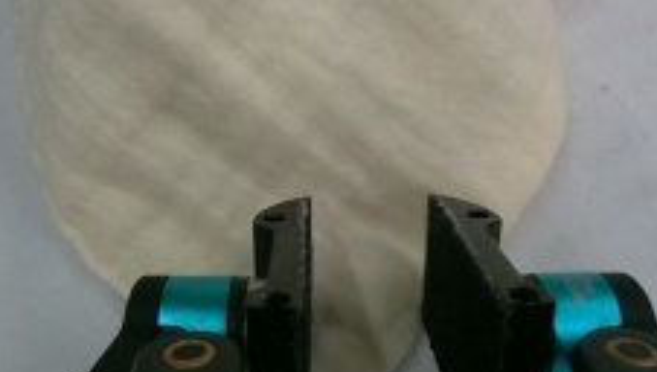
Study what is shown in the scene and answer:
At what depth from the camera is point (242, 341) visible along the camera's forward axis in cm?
7.0

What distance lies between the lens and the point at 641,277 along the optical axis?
110 millimetres

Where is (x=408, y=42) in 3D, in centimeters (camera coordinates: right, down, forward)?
(1.5, -2.8, 12.6)

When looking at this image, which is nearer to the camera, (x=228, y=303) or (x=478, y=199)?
(x=228, y=303)

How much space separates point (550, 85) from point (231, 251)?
0.07 meters

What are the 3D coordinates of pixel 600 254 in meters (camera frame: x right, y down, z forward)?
(0.048, 0.012, 0.113)

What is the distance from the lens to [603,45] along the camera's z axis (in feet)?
0.45

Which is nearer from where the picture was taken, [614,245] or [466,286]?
[466,286]

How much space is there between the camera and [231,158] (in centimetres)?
10.9

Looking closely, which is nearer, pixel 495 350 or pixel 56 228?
pixel 495 350

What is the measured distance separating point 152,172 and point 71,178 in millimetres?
17

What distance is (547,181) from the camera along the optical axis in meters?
0.12

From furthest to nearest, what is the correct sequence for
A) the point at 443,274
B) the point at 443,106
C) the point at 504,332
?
the point at 443,106
the point at 443,274
the point at 504,332

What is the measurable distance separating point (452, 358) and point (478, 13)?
0.07 meters

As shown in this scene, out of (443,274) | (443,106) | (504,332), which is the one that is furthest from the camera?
(443,106)

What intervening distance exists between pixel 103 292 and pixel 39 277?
0.046 feet

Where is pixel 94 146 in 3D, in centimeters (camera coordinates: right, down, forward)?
(-4.2, -0.7, 11.2)

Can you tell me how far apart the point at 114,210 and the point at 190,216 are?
0.01 meters

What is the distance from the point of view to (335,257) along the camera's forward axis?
3.97 inches

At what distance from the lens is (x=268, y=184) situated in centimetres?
10.8

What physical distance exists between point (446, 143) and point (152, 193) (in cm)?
5.1

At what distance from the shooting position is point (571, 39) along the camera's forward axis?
0.456 ft

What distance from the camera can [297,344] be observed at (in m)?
0.07
